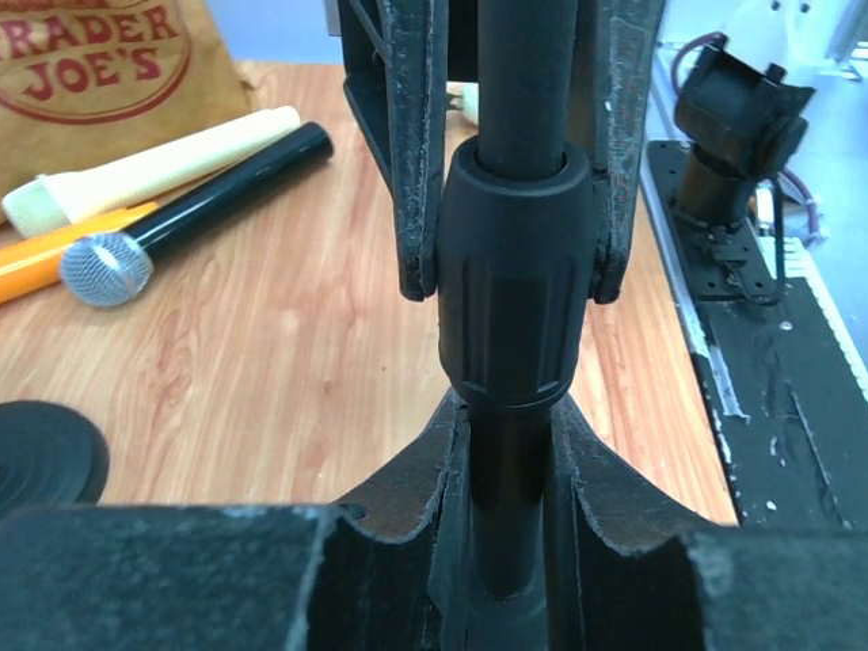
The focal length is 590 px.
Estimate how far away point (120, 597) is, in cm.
3.1
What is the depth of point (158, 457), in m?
0.36
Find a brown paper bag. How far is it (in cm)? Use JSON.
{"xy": [76, 80], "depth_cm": 42.4}
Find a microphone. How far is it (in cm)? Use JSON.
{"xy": [109, 261], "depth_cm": 38.9}
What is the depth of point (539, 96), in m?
0.07
